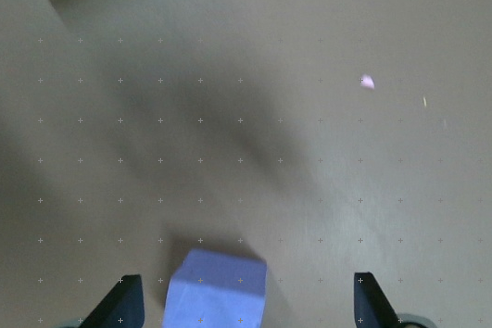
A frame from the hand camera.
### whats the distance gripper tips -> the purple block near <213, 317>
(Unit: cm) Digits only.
8.1

